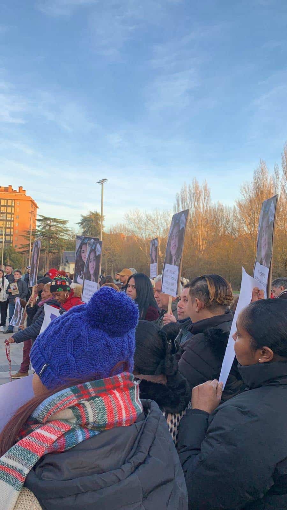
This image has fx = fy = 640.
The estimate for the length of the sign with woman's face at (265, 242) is 0.51 meters.
